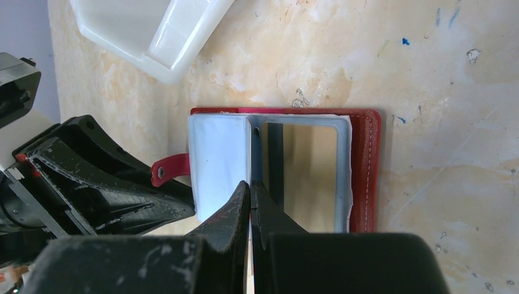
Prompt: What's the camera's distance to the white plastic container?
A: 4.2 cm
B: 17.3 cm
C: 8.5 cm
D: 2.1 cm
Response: B

